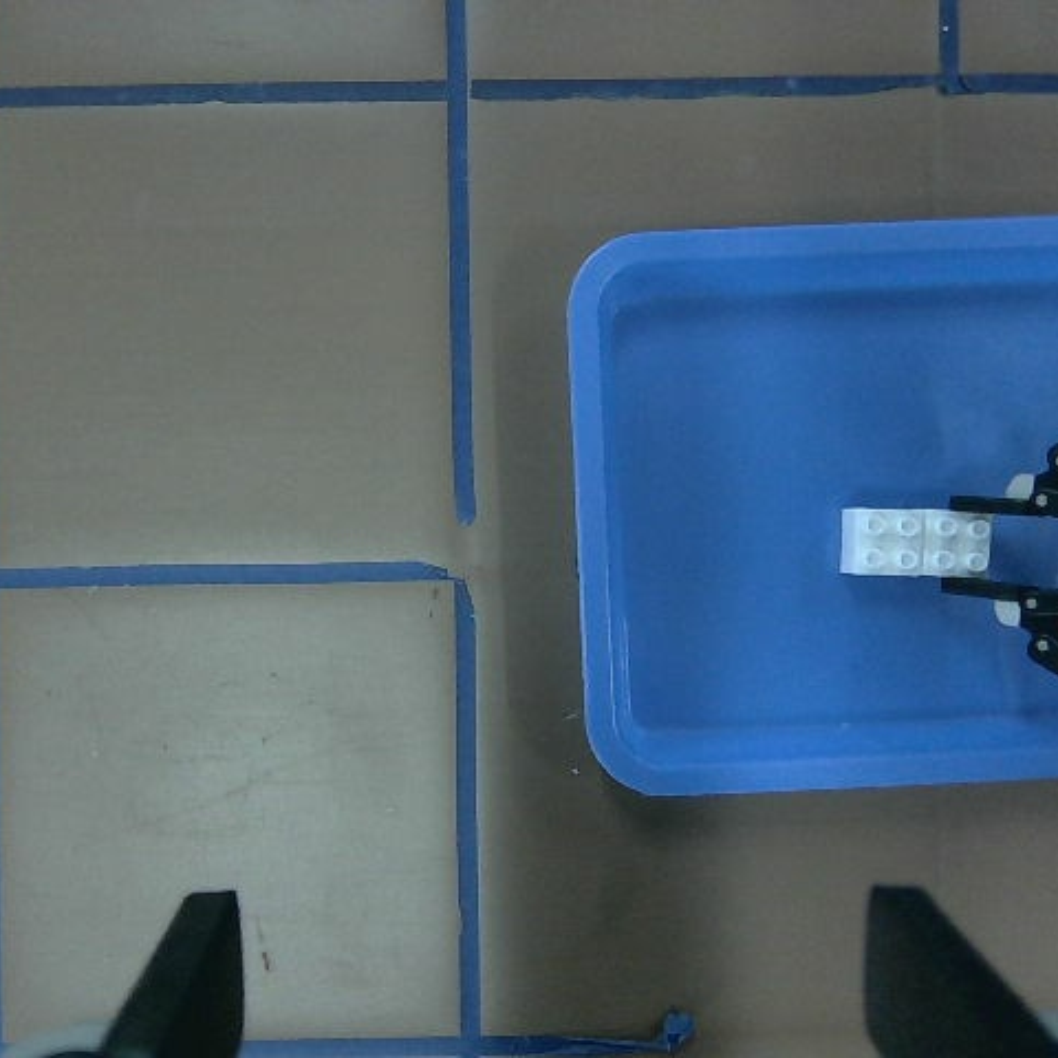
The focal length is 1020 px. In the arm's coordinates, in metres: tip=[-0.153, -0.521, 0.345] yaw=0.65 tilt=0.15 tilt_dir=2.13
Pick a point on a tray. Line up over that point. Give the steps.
Tray: at (774, 380)
Where the gripper would land: (502, 673)
Offset right in the picture: about 0.138 m
Offset up in the picture: about 0.145 m
Picture right, in the arm's axes = (cos(yaw), sin(yaw)) = (cos(0.65), sin(0.65)) = (0.796, 0.605)
Picture up, in the arm's axes = (-sin(yaw), cos(yaw)) = (-0.605, 0.796)
Move = offset right * picture right + offset up * picture up = 0.138 * (0.796, 0.605) + 0.145 * (-0.605, 0.796) = (0.022, 0.199) m
Goal = tip + move = (-0.153, -0.521) + (0.022, 0.199) = (-0.131, -0.322) m
Length of the move = sqrt(0.022^2 + 0.199^2) = 0.200 m
Lined up before moving (within 0.02 m)? 0.200 >= 0.02, so no
